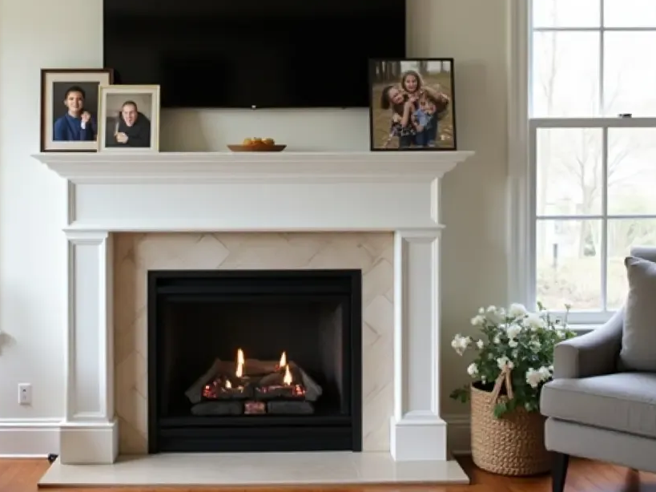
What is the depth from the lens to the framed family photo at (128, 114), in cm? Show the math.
Edge pixels: (128, 85), (128, 149)
Actual size across the line of sight ≈ 27.0 cm
Size in pixels = 149 − 85 = 64 px
Focal length ≈ 940 px
Depth = focal length × actual size ÷ size in pixels = 940 × 27.0 ÷ 64 = 396.6 cm
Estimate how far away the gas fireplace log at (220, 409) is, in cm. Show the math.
Edge pixels: (191, 408), (243, 408)
Actual size across the line of sight ≈ 22.6 cm
Size in pixels = 243 − 191 = 52 px
Depth = focal length × actual size ÷ size in pixels = 940 × 22.6 ÷ 52 = 408.5 cm
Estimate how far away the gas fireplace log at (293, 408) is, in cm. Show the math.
Edge pixels: (266, 407), (313, 407)
Actual size across the line of sight ≈ 20.3 cm
Size in pixels = 313 − 266 = 47 px
Depth = focal length × actual size ÷ size in pixels = 940 × 20.3 ÷ 47 = 406.0 cm
